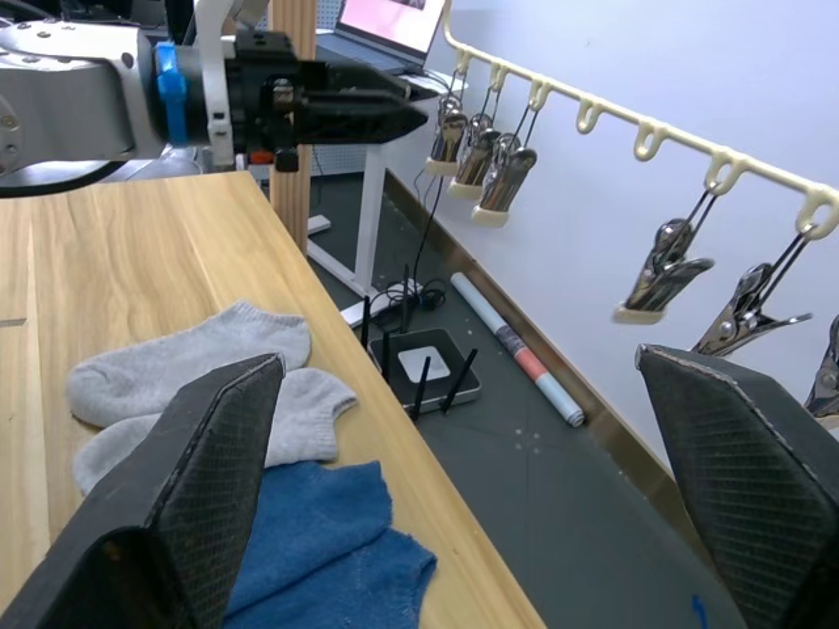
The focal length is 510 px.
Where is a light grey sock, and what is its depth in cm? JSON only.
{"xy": [133, 380], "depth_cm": 37.2}
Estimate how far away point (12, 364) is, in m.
0.372
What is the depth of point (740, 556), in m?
0.073
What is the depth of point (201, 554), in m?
0.067
